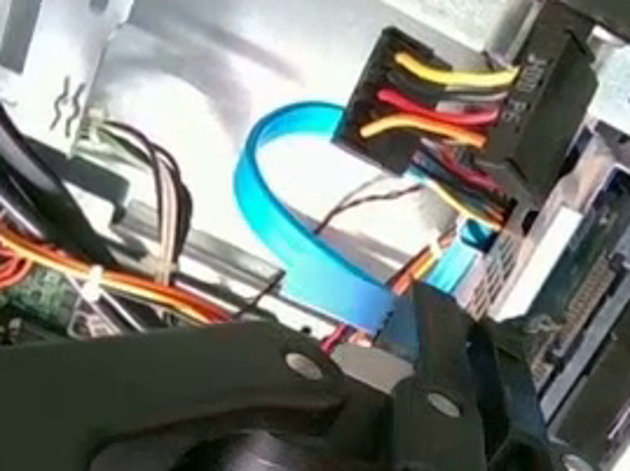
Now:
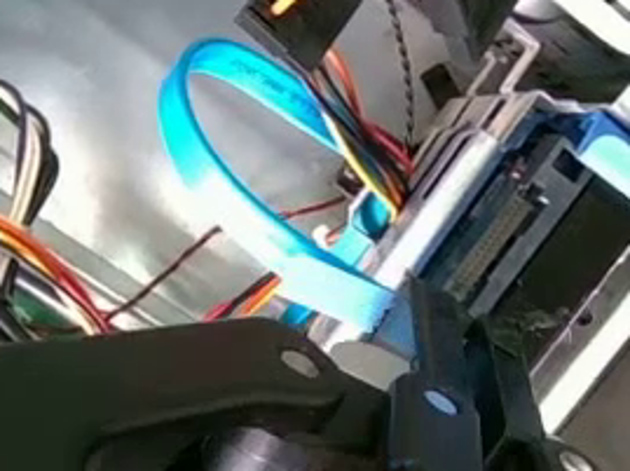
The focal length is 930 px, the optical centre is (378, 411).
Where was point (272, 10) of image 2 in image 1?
[361, 133]
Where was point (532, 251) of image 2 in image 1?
[621, 309]
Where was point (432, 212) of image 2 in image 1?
[532, 270]
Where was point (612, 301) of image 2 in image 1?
out of view
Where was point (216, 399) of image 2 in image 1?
on the gripper
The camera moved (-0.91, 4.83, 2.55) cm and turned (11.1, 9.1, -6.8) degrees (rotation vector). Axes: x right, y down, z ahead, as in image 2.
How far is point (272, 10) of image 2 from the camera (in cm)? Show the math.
Match in image 1: (361, 133)
Lens distortion: small
With the camera's turn undone = (361, 133) rotated by (-11.1, -9.1, 6.8) degrees = (237, 310)
Disparity in y = 310 - 10 = 300 px
Pixels from centre = 310 - 411 = -101 px
Depth = (focal length * move down - pixels from centre * move ahead) / disparity = (930 * 4.83 - (-101) * 2.55) / 300 = (4491.9 - (-257.55)) / 300 = 4749.45 / 300 = 15.8 cm
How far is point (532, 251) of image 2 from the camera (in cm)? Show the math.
Match in image 1: (621, 309)
Lens distortion: small
With the camera's turn undone = (621, 309) rotated by (-11.1, -9.1, 6.8) degrees = (468, 510)
Disparity in y = 510 - 251 = 259 px
Pixels from centre = 510 - 411 = 99 px
Depth = (focal length * move down - pixels from centre * move ahead) / disparity = (930 * 4.83 - 99 * 2.55) / 259 = (4491.9 - 252.45) / 259 = 4239.45 / 259 = 16.4 cm
